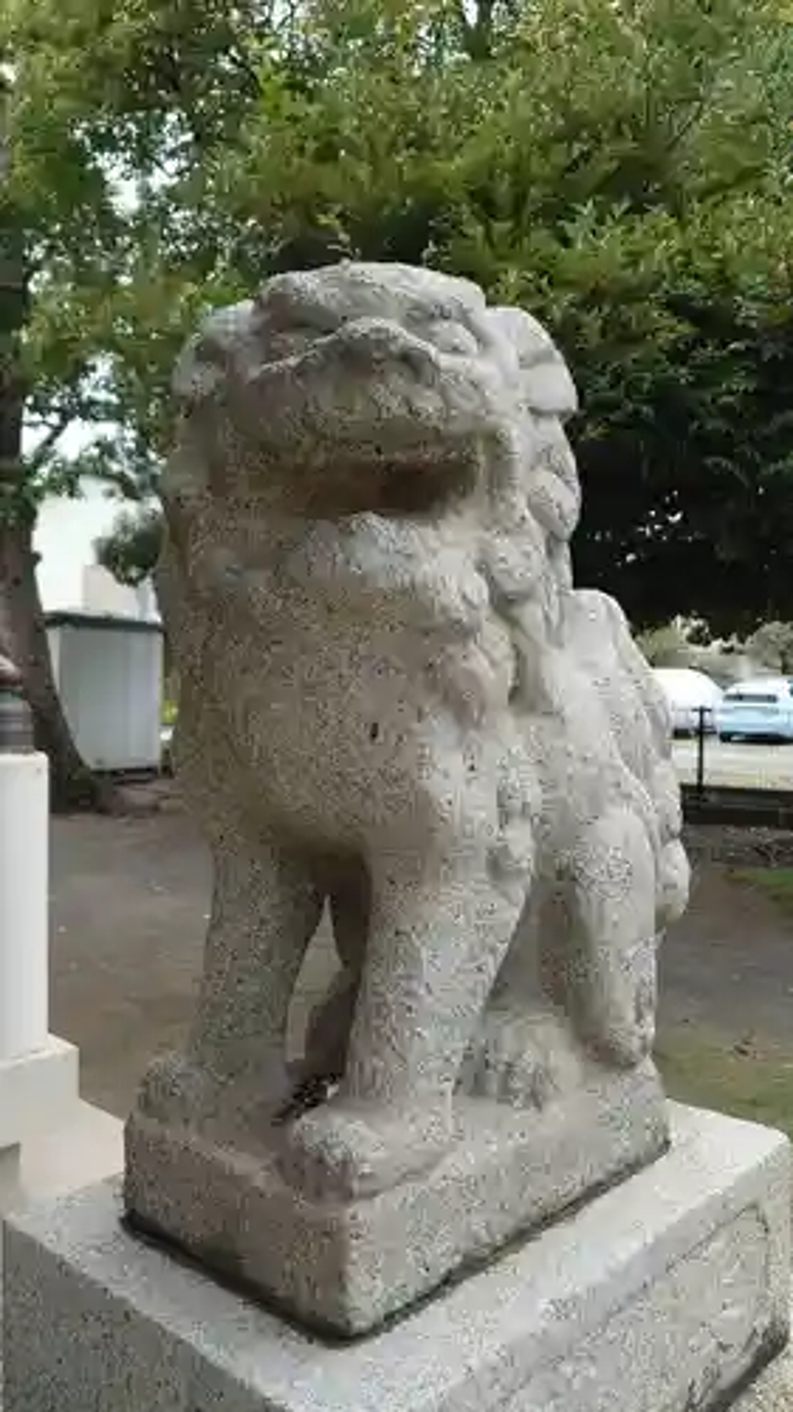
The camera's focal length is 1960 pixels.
The image puts the stone komainu statue at a depth of 1.55 m.
The image puts the stone base block at x=402, y=1218 at a depth of 1.53 m.
The image puts the spot at pixel x=306, y=1190 at a depth of 1.54 m.
The image puts the spot at pixel x=213, y=1122 at a depth of 1.64 m.
The image puts the spot at pixel x=342, y=811 at a depth of 1.57 m.
The image puts the spot at pixel x=340, y=583 at a depth of 1.52 m.
The actual distance between the stone base block at x=402, y=1218 and the stone komainu statue at x=402, y=730 is close to 0.38 m.
The straight-line distance between the spot at pixel x=342, y=811 and the spot at pixel x=340, y=583 is 0.19 m.
